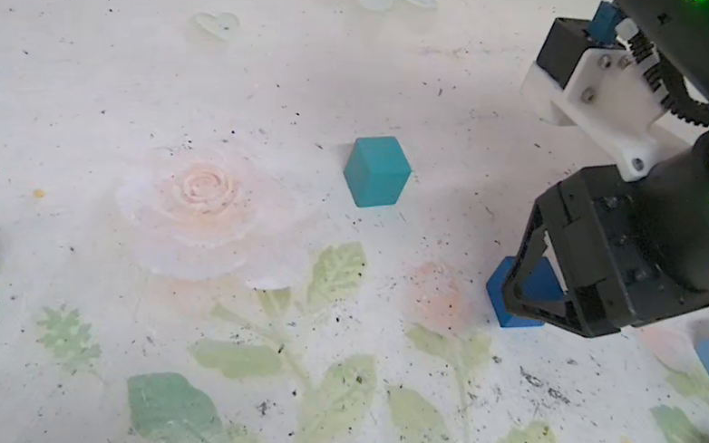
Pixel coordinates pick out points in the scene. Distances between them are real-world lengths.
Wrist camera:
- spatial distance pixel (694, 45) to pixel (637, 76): 9 cm
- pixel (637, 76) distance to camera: 29 cm
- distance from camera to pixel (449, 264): 39 cm
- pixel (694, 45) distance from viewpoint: 20 cm
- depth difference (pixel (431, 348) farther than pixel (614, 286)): 9 cm
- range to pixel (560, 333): 38 cm
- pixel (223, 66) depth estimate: 44 cm
